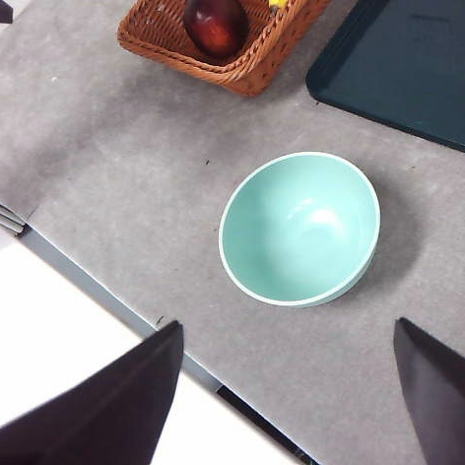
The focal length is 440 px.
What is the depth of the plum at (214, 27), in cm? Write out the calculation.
True span ≈ 6.3 cm
Opposite edges: (185, 27), (247, 27)
Span in the image = 247 - 185 = 62 px
Depth = focal length · true span / span in the image = 440 · 6.3 / 62 = 44.7 cm
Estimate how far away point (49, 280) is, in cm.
44.0
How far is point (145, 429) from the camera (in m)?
0.098
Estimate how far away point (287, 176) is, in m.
0.359
